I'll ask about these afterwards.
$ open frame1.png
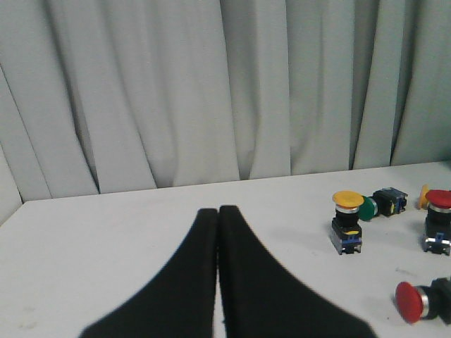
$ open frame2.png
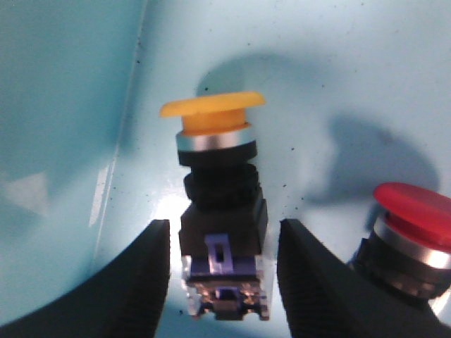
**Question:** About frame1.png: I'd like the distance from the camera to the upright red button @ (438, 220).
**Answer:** 17.7 in

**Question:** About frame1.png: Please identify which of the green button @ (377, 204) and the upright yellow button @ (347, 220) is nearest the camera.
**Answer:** the upright yellow button

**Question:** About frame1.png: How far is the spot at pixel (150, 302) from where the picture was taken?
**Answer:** 2.6 in

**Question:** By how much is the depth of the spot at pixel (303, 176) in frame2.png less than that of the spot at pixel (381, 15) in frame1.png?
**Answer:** 16.8 in

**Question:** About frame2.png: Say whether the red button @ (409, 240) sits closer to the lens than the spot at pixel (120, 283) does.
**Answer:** no

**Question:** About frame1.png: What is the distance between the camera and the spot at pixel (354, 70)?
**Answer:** 25.4 in

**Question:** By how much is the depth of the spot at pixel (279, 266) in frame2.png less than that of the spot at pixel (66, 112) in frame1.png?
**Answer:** 20.5 in

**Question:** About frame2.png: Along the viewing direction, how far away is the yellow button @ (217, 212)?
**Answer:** 4.7 in

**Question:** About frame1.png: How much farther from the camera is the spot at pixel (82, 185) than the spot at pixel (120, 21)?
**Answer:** 4.6 in

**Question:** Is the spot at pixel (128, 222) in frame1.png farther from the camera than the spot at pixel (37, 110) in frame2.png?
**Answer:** yes

